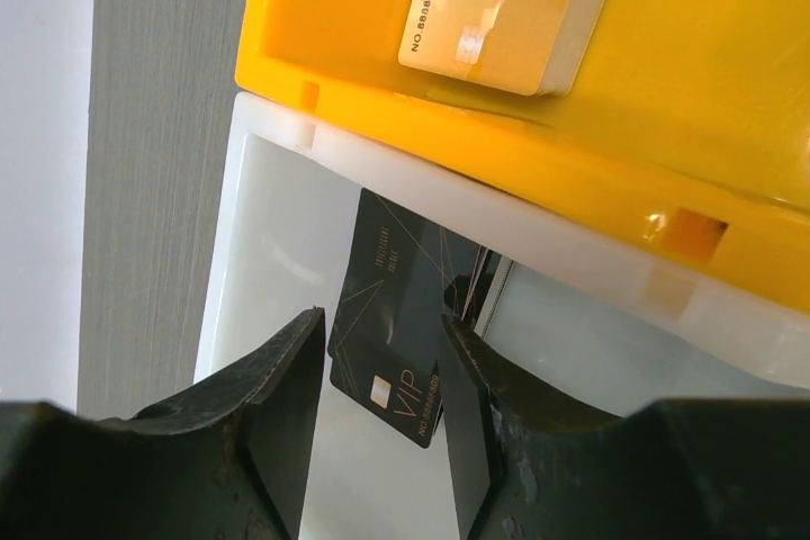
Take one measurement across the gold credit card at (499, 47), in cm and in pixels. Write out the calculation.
True size ≈ 5.8 cm
Endpoints: (401, 47), (585, 47)
Size in pixels = 585 - 401 = 184 px
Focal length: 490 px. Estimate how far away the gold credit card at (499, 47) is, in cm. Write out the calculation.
Distance = focal length × true size / size in pixels = 490 × 5.8 / 184 = 15.4 cm
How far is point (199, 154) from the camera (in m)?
0.31
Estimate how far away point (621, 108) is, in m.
0.14
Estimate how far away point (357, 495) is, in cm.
18.3
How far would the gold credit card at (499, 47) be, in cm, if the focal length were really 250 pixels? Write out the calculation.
Distance = focal length × true size / size in pixels = 250 × 5.8 / 184 = 7.9 cm
